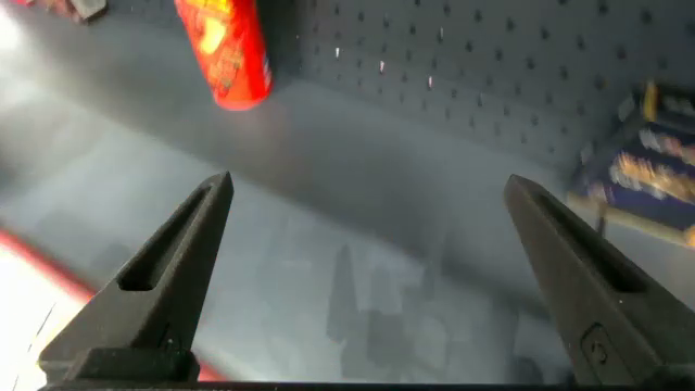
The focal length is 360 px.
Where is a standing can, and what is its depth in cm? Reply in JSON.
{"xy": [226, 53], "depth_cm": 33.2}
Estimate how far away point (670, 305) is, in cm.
7.2
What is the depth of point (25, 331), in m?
0.269
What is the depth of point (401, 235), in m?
0.308
